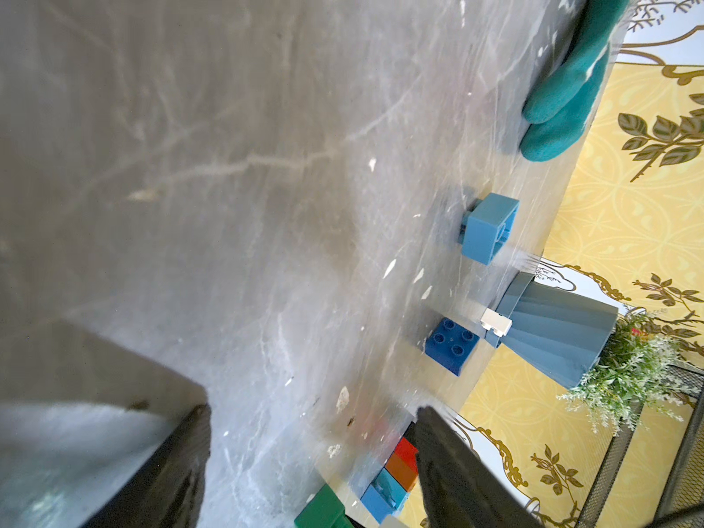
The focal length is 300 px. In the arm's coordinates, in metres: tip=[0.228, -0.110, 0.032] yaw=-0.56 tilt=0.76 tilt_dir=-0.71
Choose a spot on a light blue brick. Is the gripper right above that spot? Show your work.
Light blue brick: pixel (488, 228)
Spot straight below the gripper: (263, 372)
Error right in the picture ≈ 0.161 m
Error up in the picture ≈ 0.007 m
Picture right, in the arm's axes = (cos(yaw), sin(yaw)) = (cos(-0.56), sin(-0.56)) = (0.847, -0.531)
Picture up, in the arm's axes = (-sin(yaw), cos(yaw)) = (0.531, 0.847)
Move = error right * picture right + error up * picture up = 0.161 * (0.847, -0.531) + 0.007 * (0.531, 0.847) = (0.140, -0.080) m
Goal = tip + move = (0.228, -0.110) + (0.140, -0.080) = (0.368, -0.190) m
Length of the move = sqrt(0.140^2 + (-0.080)^2) = 0.161 m
Lined up (within 0.02 m)? 0.161 >= 0.02, so no
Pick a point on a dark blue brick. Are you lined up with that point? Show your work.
Dark blue brick: pixel (450, 343)
Spot straight below the gripper: (263, 372)
Error right in the picture ≈ 0.171 m
Error up in the picture ≈ -0.102 m, ignoring height (the point only appears above the landing spot because of the viewpoint)
Picture right, in the arm's axes = (cos(yaw), sin(yaw)) = (cos(-0.56), sin(-0.56)) = (0.847, -0.531)
Picture up, in the arm's axes = (-sin(yaw), cos(yaw)) = (0.531, 0.847)
Move = error right * picture right + error up * picture up = 0.171 * (0.847, -0.531) + (-0.102) * (0.531, 0.847) = (0.091, -0.177) m
Goal = tip + move = (0.228, -0.110) + (0.091, -0.177) = (0.319, -0.287) m
Length of the move = sqrt(0.091^2 + (-0.177)^2) = 0.199 m
Lined up (within 0.02 m)? 0.199 >= 0.02, so no
